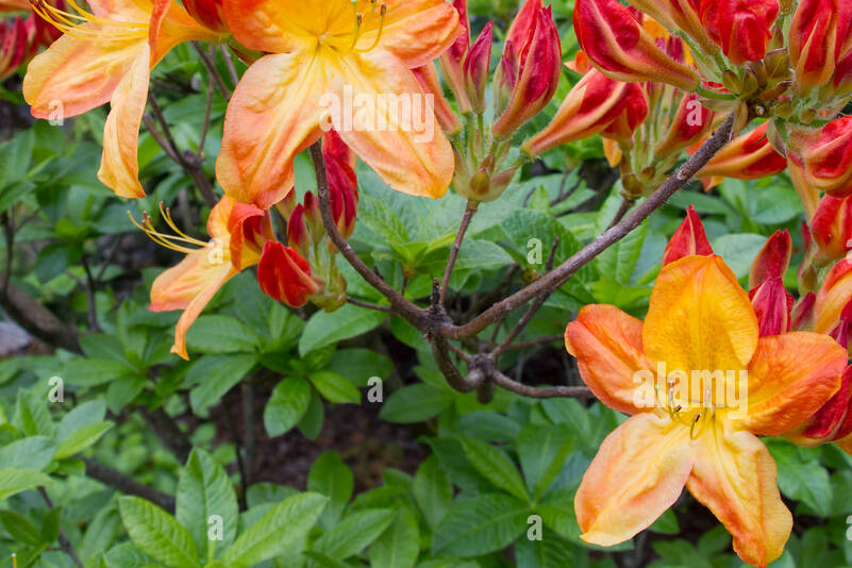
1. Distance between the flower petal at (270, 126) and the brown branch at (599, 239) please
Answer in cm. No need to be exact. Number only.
9
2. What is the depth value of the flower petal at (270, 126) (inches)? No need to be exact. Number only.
11
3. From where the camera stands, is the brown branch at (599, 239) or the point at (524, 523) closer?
brown branch at (599, 239)
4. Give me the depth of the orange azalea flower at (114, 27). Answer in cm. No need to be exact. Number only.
32
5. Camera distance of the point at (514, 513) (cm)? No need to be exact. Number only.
48
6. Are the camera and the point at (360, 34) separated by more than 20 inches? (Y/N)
N
